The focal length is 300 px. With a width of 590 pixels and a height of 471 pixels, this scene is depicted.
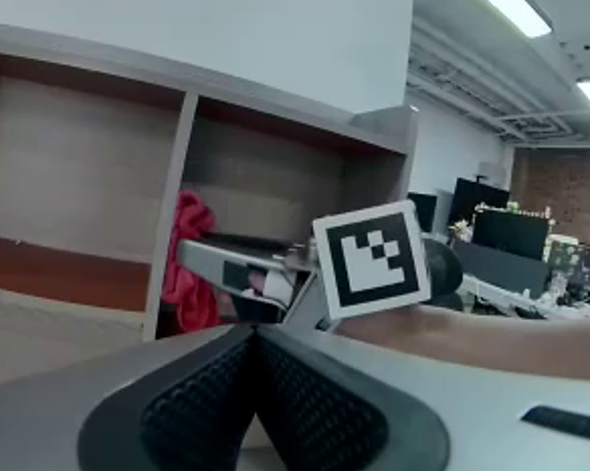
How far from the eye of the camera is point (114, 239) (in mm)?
350

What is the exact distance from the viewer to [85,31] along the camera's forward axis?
0.265 m

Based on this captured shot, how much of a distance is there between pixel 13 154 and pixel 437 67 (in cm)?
414.3

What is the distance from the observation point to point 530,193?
14.895 feet

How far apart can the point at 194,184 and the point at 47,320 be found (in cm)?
27.3

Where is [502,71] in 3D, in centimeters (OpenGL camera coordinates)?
(247.5, 177.1, -287.4)

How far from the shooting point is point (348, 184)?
1.472ft

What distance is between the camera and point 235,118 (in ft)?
1.054

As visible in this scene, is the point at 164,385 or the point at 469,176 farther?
the point at 469,176

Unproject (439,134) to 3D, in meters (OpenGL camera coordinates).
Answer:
(2.105, 1.376, -4.021)

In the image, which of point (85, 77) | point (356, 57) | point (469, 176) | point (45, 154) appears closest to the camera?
point (85, 77)

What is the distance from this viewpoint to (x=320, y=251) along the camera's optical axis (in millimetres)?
198

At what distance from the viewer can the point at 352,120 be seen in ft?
1.426

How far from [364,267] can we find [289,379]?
0.373 ft

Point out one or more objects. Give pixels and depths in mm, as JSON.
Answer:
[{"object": "cloth", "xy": [199, 308], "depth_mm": 270}, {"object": "shelf", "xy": [23, 81], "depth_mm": 252}]

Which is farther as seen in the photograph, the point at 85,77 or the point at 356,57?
the point at 356,57

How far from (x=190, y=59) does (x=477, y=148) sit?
5.230 meters

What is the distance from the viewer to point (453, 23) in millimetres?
2238
